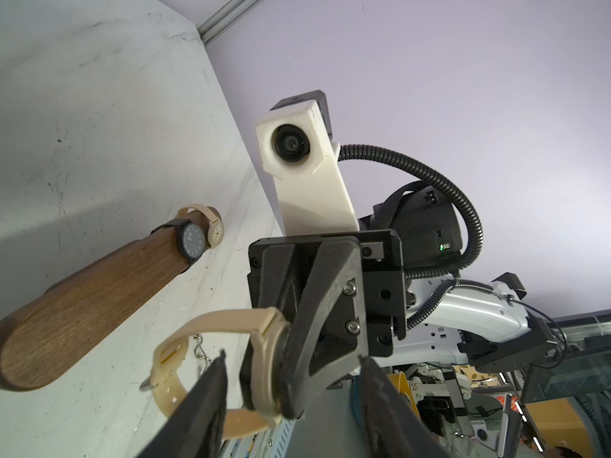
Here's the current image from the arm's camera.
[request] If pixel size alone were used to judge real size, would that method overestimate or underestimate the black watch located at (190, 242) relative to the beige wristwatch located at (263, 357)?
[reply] Underestimate
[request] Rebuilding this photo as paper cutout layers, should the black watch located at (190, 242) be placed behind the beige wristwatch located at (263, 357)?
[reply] Yes
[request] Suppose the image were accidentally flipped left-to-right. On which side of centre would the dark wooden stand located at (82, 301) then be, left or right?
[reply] Right
